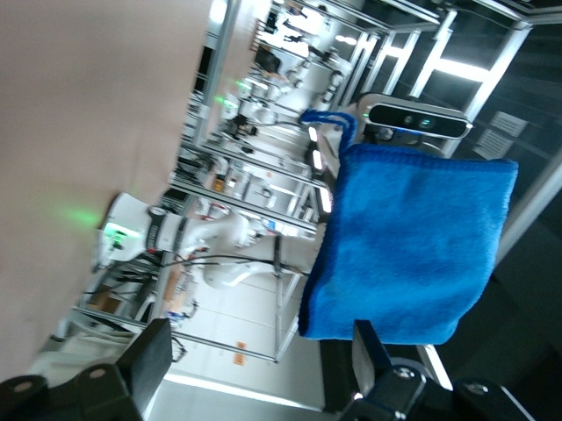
Prompt: Is the towel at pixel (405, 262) positioned to the left or right of the gripper in this frame? Answer in JSON.
Response: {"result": "right"}

Prompt: How far does the towel lie from the point of view of this shot in centimetres? Answer in JSON.
Response: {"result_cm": 24.2}

Prompt: End effector frame, image vertical: up or down toward the towel? Answer in JSON.
Response: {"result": "up"}

